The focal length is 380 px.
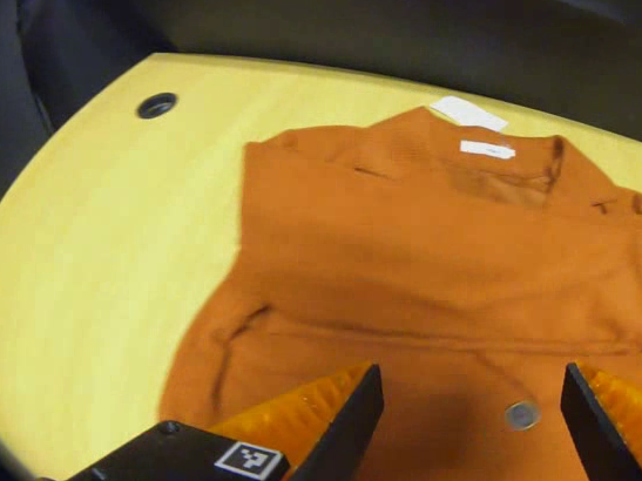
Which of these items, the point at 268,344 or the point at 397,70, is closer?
the point at 268,344

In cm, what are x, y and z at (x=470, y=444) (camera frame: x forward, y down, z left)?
(18.4, 14.1, -7.5)

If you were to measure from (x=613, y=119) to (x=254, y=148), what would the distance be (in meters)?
0.440

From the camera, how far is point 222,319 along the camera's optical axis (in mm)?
241

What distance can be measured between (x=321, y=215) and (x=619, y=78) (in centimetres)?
37.9

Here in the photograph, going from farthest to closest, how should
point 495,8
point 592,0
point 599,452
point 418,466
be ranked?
1. point 495,8
2. point 592,0
3. point 418,466
4. point 599,452

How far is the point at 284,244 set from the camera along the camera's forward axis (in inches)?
10.60

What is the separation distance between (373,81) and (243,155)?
21.4cm

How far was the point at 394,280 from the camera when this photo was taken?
0.796 ft

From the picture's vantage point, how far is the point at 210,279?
0.277 m

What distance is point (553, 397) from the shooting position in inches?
7.54

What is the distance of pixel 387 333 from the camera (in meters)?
0.232

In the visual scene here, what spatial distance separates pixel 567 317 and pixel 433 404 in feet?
0.395

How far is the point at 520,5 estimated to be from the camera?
0.908 ft

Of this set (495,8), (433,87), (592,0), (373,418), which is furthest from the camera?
(433,87)

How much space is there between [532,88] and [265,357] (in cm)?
43.6

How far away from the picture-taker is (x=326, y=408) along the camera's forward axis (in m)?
0.114

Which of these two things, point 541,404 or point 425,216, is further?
point 425,216

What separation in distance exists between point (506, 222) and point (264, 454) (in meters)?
0.263

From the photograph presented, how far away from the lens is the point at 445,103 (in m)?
0.404

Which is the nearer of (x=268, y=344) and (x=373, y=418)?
(x=373, y=418)

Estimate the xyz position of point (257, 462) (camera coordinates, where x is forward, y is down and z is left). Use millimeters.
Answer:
(77, 59, 22)

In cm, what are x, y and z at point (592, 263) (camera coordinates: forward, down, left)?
(24.0, 2.4, -21.1)
